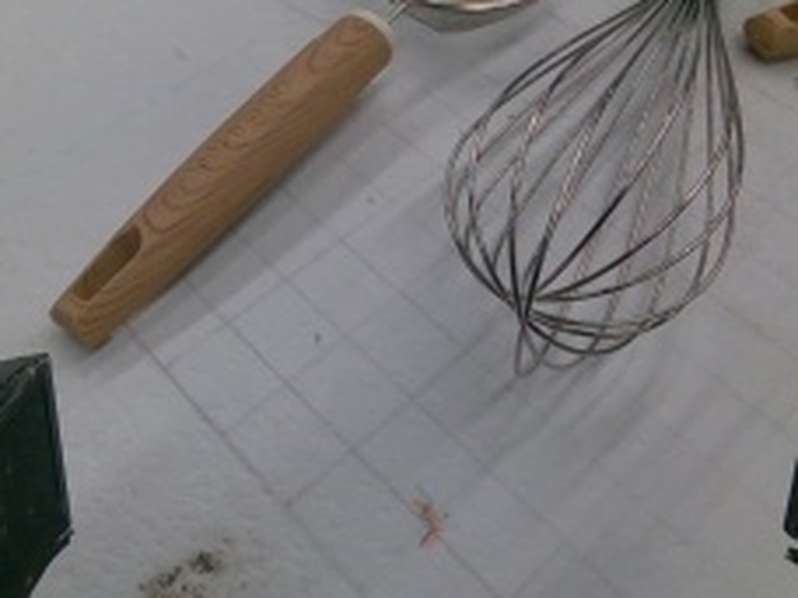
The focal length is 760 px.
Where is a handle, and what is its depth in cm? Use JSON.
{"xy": [302, 103], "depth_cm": 20.3}
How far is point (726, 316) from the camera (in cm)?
19.4
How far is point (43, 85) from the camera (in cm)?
24.1
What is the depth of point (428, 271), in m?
0.202
